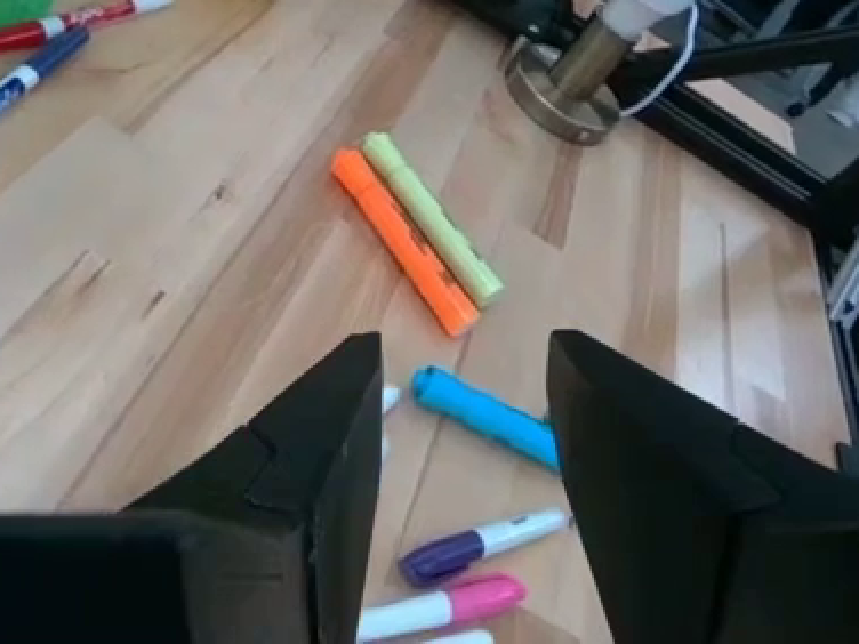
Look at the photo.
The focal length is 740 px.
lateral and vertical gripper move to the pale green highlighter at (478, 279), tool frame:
3 centimeters right; 10 centimeters down
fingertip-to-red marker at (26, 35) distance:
35 centimeters
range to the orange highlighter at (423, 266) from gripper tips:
28 centimeters
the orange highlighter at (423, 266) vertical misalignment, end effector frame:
9 centimeters down
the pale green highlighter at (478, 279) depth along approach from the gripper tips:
27 centimeters
